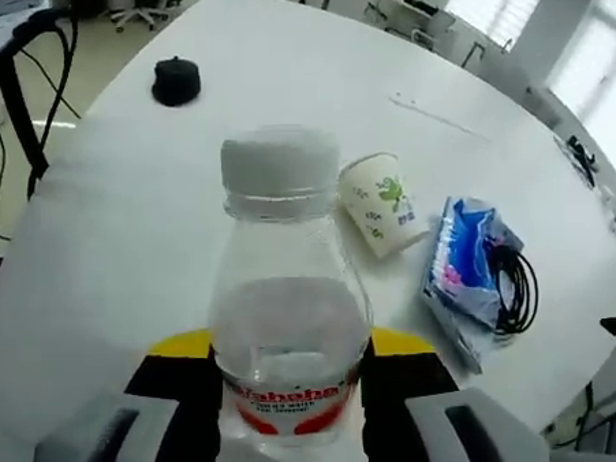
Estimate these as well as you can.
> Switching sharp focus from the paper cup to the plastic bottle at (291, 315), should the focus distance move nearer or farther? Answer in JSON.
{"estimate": "nearer"}
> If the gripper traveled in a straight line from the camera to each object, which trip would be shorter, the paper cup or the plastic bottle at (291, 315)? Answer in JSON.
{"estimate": "the plastic bottle"}
